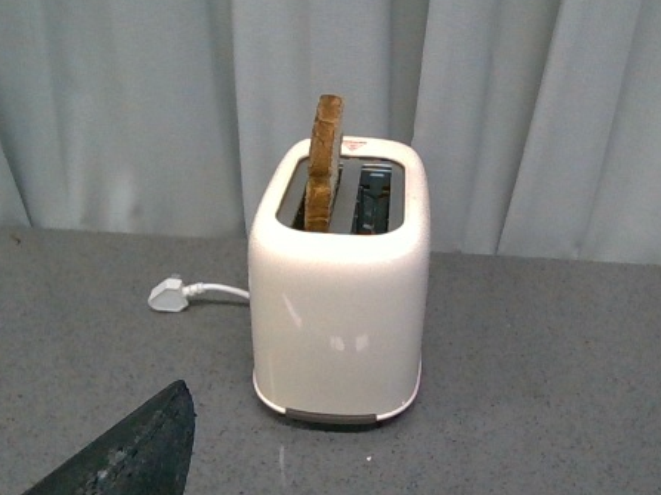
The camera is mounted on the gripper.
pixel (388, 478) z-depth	413 mm
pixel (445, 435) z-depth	449 mm
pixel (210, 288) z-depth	590 mm
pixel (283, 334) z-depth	414 mm
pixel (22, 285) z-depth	637 mm
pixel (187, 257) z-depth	689 mm
